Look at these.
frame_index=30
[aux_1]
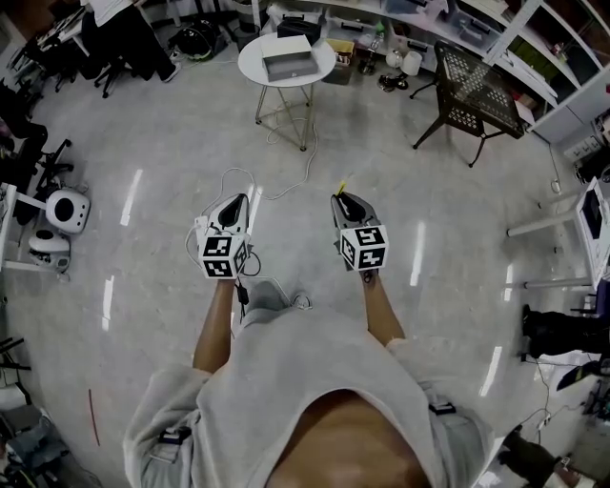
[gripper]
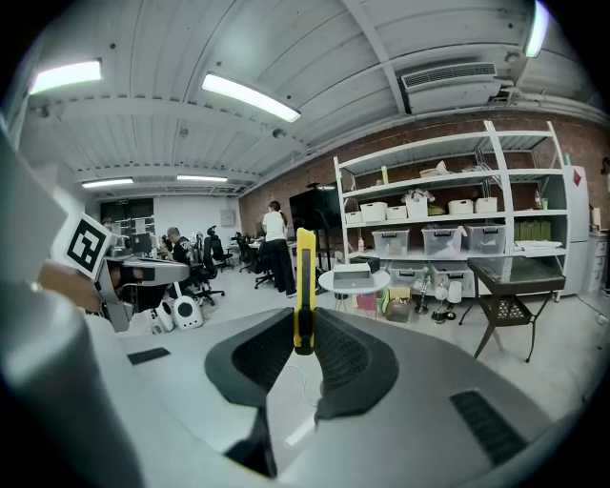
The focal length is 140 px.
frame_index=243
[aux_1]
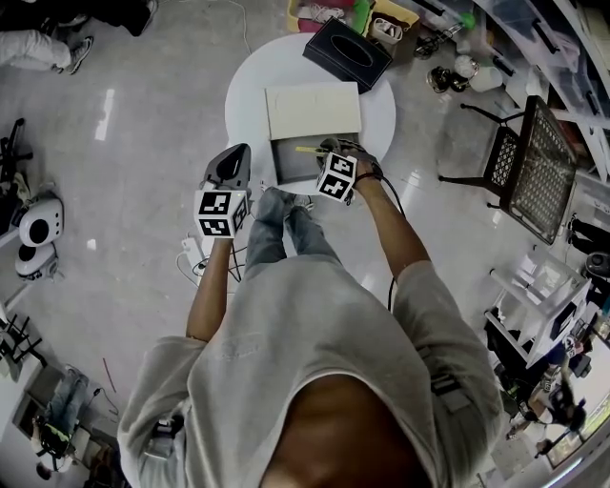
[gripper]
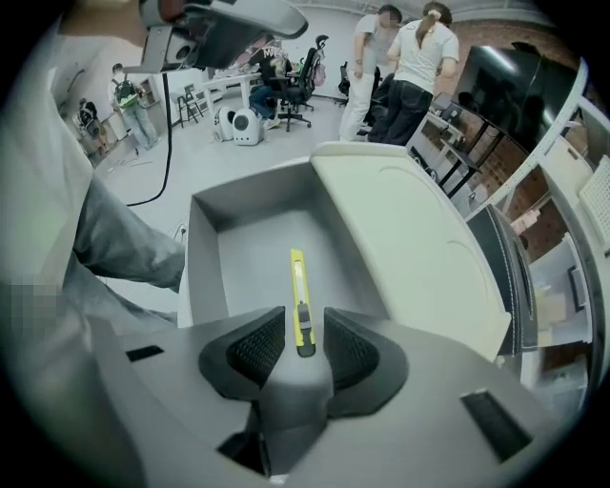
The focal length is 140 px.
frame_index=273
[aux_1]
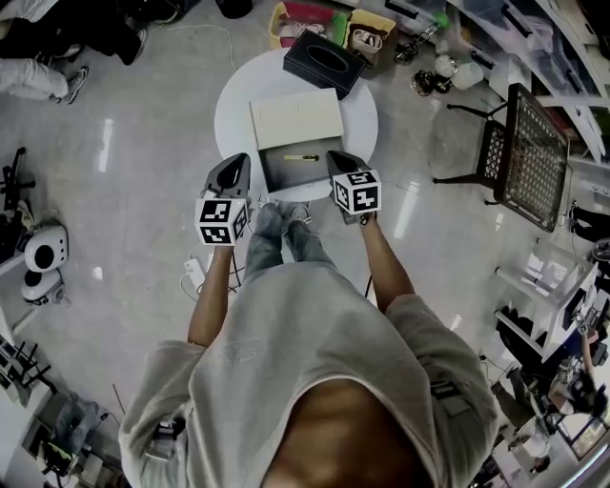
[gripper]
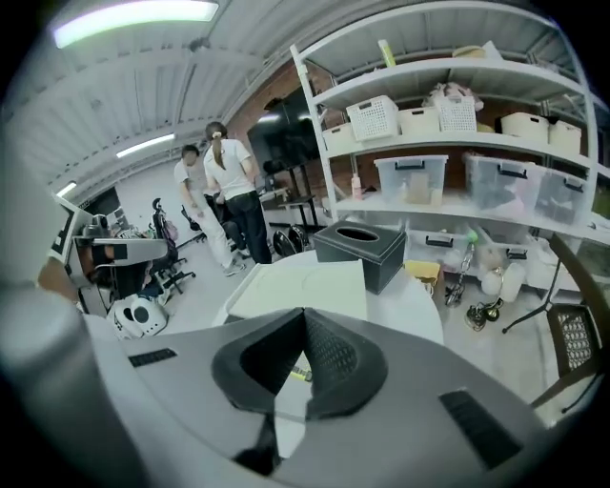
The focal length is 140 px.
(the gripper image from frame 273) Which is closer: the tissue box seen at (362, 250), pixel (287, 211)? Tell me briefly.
That's the tissue box seen at (362, 250).
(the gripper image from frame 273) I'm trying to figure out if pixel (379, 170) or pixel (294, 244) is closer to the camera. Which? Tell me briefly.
Pixel (379, 170) is nearer the lens.
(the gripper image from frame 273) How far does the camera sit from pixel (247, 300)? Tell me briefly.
Somewhere near 0.25 m.
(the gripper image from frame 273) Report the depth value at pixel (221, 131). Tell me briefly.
Looks like 0.95 m.
